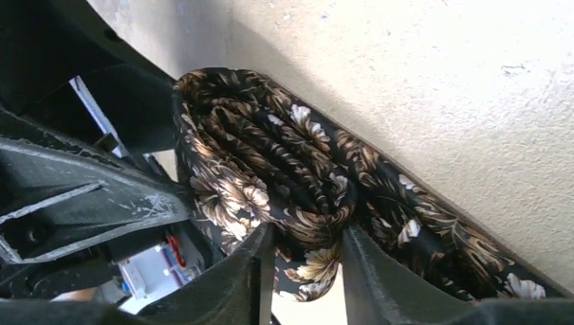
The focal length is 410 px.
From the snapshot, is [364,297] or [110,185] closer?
[364,297]

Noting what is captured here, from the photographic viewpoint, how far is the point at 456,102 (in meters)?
0.108

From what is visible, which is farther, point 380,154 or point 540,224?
point 380,154

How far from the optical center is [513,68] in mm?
92

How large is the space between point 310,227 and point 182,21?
6.13 inches

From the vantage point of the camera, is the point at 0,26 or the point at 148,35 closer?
the point at 0,26

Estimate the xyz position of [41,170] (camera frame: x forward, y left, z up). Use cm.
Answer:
(16.3, 9.4, -0.3)

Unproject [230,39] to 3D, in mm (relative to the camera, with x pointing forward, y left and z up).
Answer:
(199, 26, 57)

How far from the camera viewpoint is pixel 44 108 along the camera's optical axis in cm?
20.5

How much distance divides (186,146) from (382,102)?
78 millimetres

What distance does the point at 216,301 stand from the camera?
76mm

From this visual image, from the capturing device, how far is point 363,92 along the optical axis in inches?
5.36

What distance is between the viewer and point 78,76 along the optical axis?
22.1 centimetres

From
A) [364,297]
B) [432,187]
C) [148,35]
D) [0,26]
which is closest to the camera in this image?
[364,297]

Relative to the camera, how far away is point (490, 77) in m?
0.097

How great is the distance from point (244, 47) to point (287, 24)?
39 mm

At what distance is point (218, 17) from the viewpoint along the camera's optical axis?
0.200 metres

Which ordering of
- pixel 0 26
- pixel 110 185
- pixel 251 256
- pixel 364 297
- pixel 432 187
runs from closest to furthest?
pixel 364 297, pixel 251 256, pixel 432 187, pixel 110 185, pixel 0 26

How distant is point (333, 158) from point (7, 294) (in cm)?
31.1

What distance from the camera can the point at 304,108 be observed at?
6.36 inches

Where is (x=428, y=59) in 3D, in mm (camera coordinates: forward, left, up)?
(111, -38, 28)

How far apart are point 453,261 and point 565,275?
29 millimetres

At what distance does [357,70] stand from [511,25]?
5.3 cm
